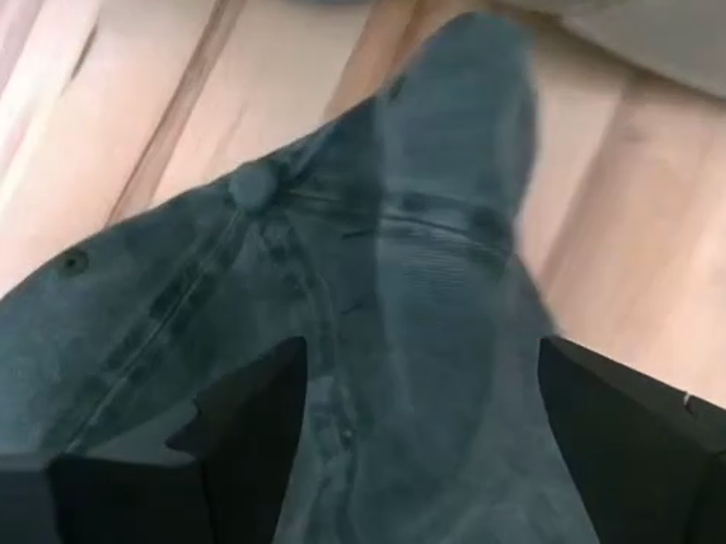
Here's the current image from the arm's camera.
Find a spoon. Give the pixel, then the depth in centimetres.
I don't see any spoon in this image.
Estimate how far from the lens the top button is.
About 16.5 cm.
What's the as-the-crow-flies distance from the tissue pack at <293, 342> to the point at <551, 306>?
The camera can't see the tissue pack from here.
